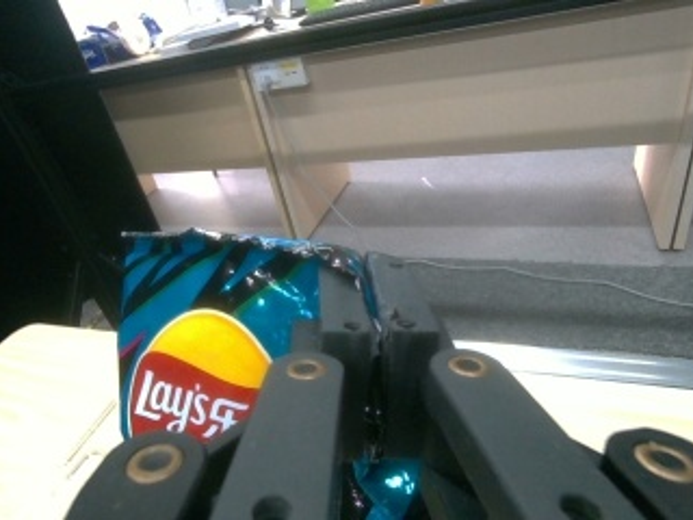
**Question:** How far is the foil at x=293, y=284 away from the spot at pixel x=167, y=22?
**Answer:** 205.3cm.

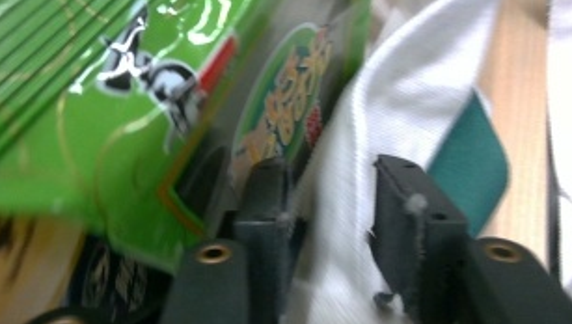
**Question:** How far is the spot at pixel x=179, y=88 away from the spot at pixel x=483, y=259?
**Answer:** 6.5cm.

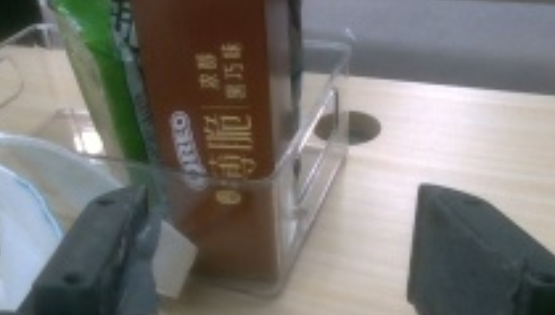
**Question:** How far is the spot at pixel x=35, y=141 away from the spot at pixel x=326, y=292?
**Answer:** 17.7cm.

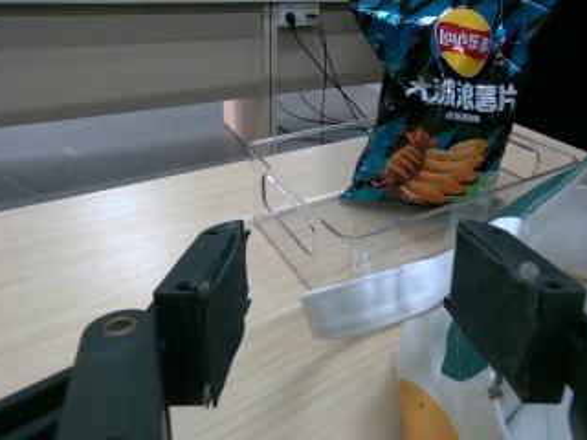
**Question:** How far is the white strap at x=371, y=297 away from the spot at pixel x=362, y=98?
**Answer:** 181.2cm.

